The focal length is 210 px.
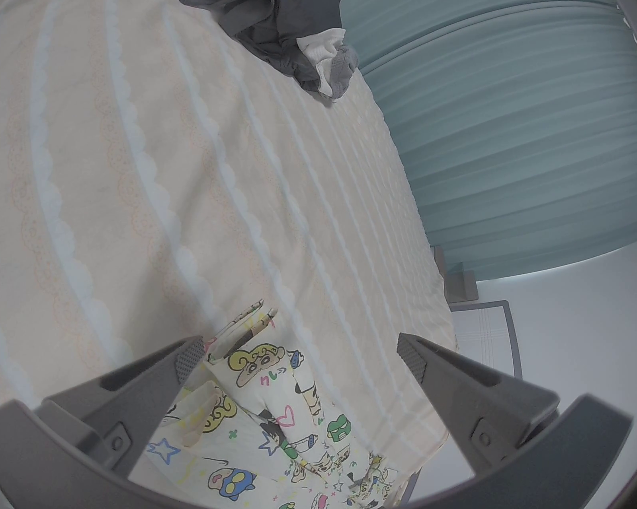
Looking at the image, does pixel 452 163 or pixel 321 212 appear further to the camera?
pixel 452 163

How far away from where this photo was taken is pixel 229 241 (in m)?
0.178

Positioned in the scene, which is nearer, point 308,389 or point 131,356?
point 131,356

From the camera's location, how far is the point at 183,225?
0.146m

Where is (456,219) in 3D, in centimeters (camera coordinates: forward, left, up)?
(131.9, -98.6, 23.4)

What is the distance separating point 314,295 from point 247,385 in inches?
5.38

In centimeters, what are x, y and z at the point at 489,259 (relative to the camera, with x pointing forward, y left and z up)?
(137.4, -134.4, -5.8)

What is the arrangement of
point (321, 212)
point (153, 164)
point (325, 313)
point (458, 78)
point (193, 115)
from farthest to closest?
1. point (458, 78)
2. point (321, 212)
3. point (325, 313)
4. point (193, 115)
5. point (153, 164)

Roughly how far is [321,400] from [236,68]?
0.455 meters

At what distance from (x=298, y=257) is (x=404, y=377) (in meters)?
0.484

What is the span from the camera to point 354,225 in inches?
15.33

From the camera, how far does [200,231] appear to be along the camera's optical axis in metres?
0.157

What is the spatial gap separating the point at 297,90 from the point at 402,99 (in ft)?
3.843

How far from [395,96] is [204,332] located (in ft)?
5.082

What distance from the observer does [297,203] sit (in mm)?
266

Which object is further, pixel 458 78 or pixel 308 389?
pixel 458 78

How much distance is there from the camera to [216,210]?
171 mm

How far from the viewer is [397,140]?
48.53 inches

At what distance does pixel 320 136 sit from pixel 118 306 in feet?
1.274

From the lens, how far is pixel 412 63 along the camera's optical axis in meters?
0.912

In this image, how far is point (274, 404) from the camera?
16.0 centimetres

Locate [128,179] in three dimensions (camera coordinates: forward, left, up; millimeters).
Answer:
(111, 142, 54)

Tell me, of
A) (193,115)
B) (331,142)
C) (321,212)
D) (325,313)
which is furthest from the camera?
(331,142)
